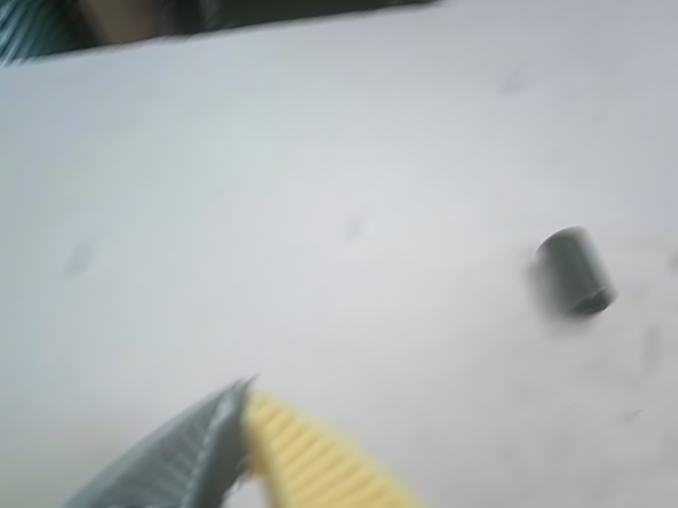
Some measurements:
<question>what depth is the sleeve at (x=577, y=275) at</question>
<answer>approximately 9.0 inches</answer>
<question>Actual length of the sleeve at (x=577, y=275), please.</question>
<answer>approximately 1.5 inches</answer>
